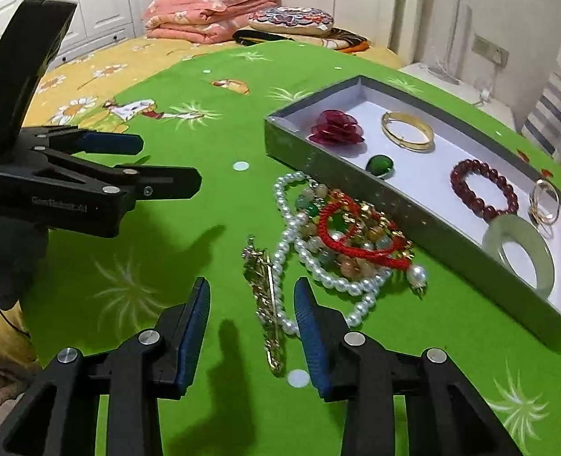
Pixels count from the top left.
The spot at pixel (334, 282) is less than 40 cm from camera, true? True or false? true
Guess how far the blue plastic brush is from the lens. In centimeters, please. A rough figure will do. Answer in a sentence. There isn't a blue plastic brush in this view.
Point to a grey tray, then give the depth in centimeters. (407, 209), 16 cm
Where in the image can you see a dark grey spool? The camera can't see the dark grey spool from here.
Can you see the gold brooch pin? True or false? true
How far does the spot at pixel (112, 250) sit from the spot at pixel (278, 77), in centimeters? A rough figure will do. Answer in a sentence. Measured in 3D, the distance from the spot at pixel (278, 77) to the spot at pixel (112, 250) is 31 cm.
